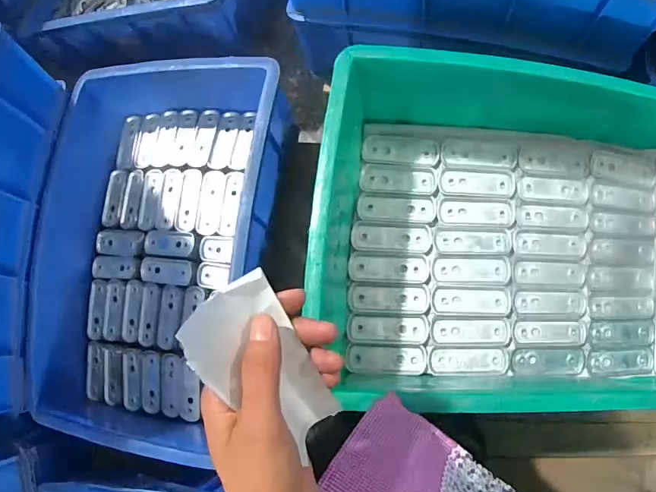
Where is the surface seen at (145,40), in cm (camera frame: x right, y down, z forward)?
(-38.9, -39.1, 81.2)

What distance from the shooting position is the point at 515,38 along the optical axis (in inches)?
23.20

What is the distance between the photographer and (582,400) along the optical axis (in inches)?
14.04

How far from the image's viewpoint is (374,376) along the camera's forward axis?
53.3cm

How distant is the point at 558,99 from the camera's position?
480mm

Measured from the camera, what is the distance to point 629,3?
1.388 feet

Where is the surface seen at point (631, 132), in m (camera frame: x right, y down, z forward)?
(0.378, -0.160, 0.501)

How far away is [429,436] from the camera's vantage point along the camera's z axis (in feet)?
1.160

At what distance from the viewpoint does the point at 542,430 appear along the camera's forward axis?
2.233 ft

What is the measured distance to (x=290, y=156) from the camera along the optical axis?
0.741 metres

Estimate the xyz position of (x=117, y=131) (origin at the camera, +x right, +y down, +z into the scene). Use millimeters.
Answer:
(-403, -208, 786)

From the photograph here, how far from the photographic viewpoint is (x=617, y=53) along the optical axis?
550 millimetres
